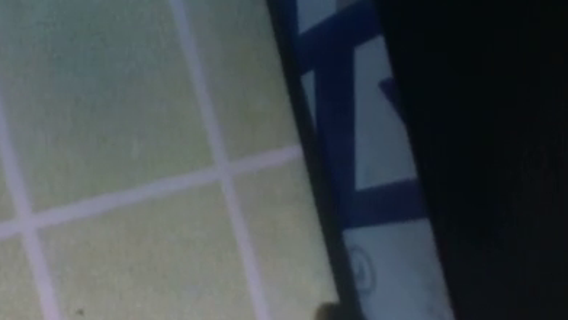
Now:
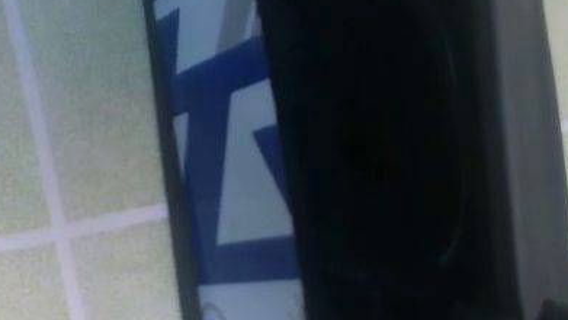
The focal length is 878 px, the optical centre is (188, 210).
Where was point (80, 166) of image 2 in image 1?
[237, 110]
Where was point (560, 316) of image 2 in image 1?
on the gripper
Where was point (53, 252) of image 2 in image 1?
[218, 189]
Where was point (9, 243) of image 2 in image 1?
[179, 183]
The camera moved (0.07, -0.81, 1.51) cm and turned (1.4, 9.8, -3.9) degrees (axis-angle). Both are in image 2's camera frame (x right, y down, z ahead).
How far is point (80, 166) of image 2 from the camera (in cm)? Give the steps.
In image 1: (237, 110)
Lens distortion: small
Corrected for the turn = (237, 110) rotated by (-1.4, -9.8, 3.9) degrees = (92, 130)
Parallax in y = 130 - 166 = -36 px
Pixels from centre = 130 - 210 = -80 px
Depth = (focal length * move down - pixels from centre * move ahead) / parallax = (878 * (-0.81) - (-80) * 1.51) / (-36) = (-711.18 - (-120.8)) / (-36) = -590.38 / (-36) = 16.4 cm
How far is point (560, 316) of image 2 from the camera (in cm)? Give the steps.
In image 1: it moves with the camera, so can't triangulate
Estimated depth ~ 11.0 cm
